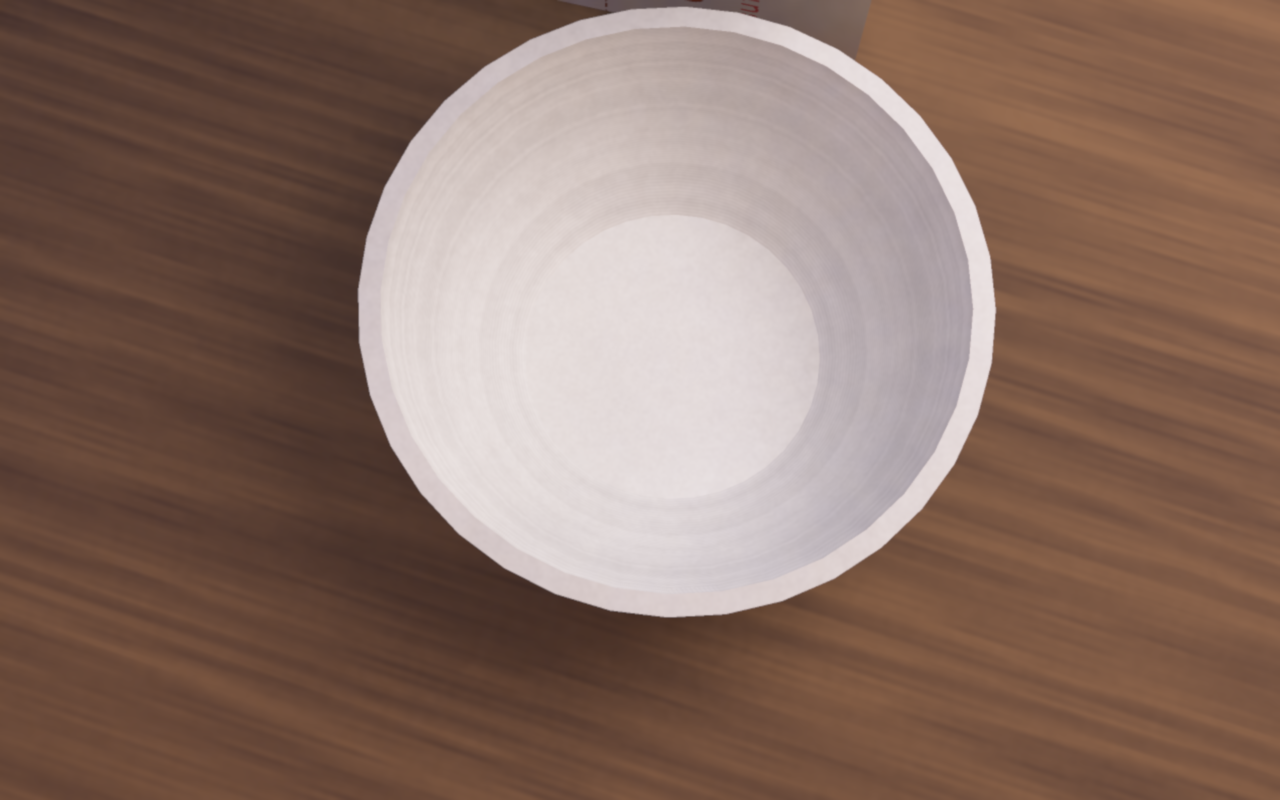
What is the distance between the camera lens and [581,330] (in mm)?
286

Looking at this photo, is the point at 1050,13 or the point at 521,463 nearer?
the point at 521,463

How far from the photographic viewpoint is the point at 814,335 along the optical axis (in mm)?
286

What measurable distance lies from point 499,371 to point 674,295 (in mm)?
29

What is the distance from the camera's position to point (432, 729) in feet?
0.904

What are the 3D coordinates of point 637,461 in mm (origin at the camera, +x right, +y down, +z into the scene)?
(0, 9, 281)

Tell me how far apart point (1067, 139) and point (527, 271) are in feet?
0.285

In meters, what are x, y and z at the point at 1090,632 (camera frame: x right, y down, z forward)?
(0.066, 0.034, 0.279)

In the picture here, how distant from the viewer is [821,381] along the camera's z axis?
284mm

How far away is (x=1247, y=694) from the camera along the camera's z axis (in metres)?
0.277

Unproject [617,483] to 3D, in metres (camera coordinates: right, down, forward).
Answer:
(-0.003, 0.012, 0.280)

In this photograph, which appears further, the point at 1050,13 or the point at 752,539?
the point at 1050,13

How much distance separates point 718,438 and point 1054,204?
0.065 meters

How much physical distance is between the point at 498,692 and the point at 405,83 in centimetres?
9.6

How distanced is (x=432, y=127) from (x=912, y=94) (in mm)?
80

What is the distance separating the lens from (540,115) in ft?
0.906

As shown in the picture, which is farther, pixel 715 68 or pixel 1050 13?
pixel 1050 13

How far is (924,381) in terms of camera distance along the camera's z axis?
0.880 feet

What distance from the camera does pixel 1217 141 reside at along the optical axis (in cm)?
29.8

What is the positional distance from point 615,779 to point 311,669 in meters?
0.047

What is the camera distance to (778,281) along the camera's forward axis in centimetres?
28.8
